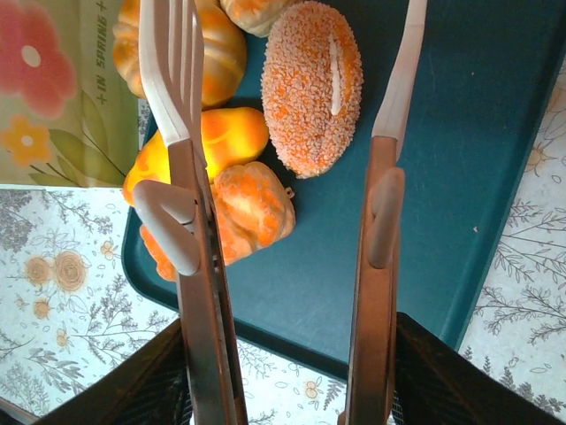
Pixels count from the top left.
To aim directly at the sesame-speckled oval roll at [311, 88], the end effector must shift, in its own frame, up.
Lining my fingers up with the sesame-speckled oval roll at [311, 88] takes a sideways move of 1.3 cm right.
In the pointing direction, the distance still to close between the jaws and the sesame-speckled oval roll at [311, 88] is 13.9 cm.
